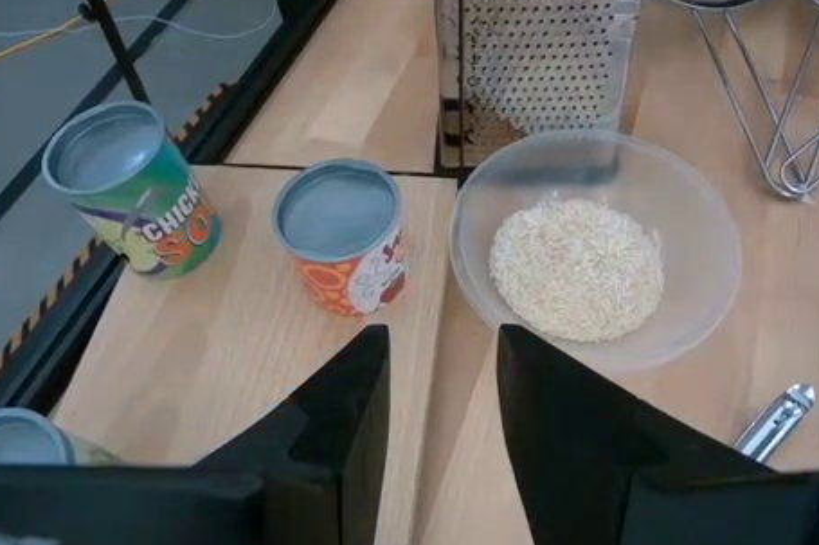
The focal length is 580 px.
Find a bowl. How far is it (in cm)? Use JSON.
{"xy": [596, 249], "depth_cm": 36.1}
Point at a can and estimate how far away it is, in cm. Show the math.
Pixel: (342, 238)
Edge pixels: (335, 160), (344, 313)
Span in the image = √((344 − 335)² + (313 − 160)²) = 153 px
Real span ≈ 8.1 cm
Distance from the camera = focal length × real span / span in the image = 580 × 8.1 / 153 = 30.7 cm
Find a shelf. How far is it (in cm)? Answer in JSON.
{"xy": [238, 330], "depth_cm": 32.5}
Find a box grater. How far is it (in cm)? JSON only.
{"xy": [544, 40], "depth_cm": 32.6}
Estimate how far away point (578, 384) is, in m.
0.080
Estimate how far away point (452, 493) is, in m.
0.305
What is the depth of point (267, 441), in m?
0.063
